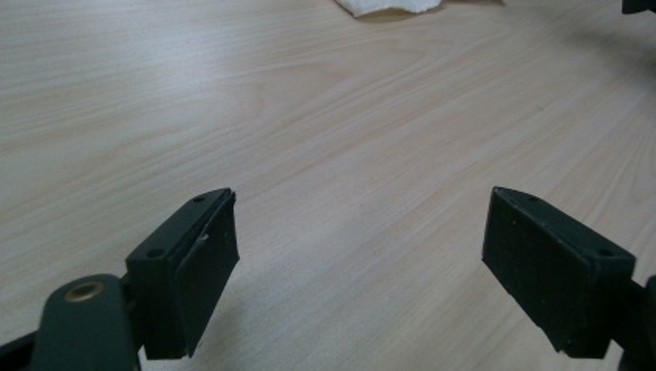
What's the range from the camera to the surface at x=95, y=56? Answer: 18.0cm.
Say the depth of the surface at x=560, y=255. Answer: 6.9cm.
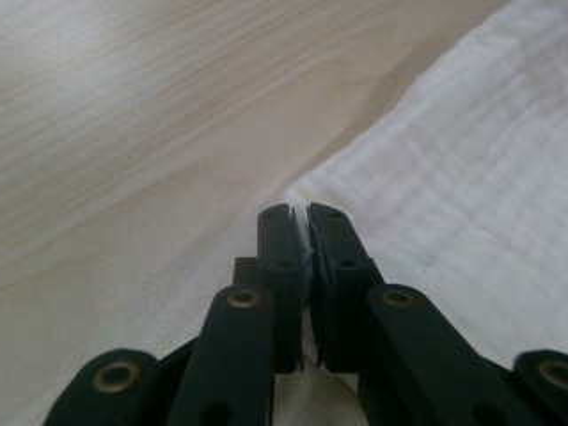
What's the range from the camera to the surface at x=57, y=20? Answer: 15.1cm.
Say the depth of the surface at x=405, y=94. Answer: 15.6cm.
